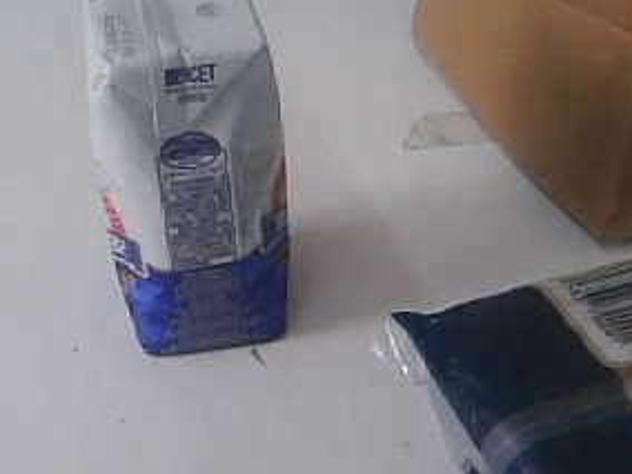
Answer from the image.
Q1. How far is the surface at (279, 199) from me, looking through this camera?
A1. 307 millimetres

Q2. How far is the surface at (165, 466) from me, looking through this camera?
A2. 294 millimetres

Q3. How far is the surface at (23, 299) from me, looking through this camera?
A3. 344 millimetres

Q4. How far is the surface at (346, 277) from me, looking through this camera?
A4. 352 millimetres

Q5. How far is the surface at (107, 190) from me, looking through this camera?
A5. 291 millimetres

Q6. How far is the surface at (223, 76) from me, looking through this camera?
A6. 269 millimetres

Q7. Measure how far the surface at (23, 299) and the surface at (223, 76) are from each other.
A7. 119 millimetres

